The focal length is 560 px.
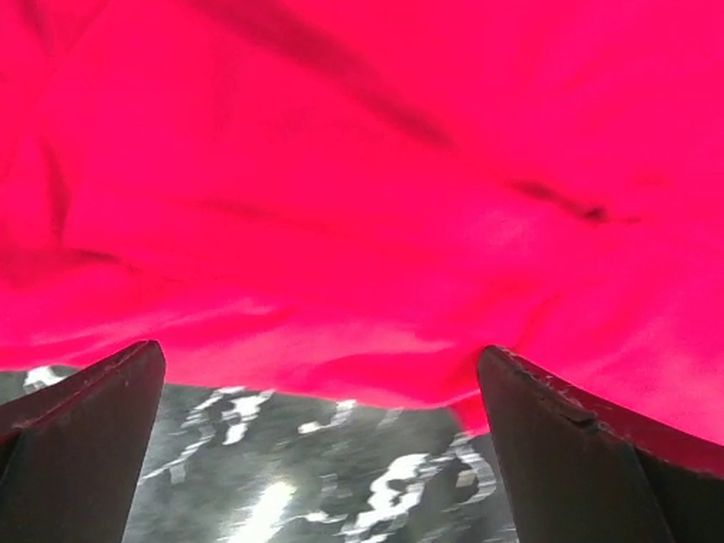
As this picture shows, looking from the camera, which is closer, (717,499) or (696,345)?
(717,499)

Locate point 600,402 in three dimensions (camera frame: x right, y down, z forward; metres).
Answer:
(0.045, 0.025, 0.107)

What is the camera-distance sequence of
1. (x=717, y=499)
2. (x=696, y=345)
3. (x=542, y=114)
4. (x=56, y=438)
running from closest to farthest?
(x=717, y=499), (x=56, y=438), (x=542, y=114), (x=696, y=345)

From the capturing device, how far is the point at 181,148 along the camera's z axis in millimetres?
175

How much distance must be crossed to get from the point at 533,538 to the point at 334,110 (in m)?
0.134

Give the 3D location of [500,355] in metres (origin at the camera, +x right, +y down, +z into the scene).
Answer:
(0.035, 0.021, 0.141)

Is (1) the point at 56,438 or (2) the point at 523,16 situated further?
(2) the point at 523,16

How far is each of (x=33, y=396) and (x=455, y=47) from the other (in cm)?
15.5

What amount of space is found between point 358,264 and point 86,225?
94mm

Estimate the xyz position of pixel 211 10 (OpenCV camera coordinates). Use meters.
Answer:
(-0.044, -0.076, 0.162)

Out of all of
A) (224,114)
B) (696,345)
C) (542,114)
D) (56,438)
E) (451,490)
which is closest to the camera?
(56,438)

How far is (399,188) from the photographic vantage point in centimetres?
19.7

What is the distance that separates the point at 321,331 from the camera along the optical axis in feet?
0.687

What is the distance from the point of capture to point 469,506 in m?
0.288

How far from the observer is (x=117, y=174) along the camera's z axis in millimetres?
170

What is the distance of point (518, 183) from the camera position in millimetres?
204

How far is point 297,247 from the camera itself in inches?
7.81

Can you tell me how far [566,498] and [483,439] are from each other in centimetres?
17.5

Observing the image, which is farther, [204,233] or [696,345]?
[696,345]

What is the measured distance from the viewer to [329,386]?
228mm

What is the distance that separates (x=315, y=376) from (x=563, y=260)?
0.108 meters

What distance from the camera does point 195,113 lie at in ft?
0.565

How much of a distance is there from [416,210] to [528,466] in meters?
0.106
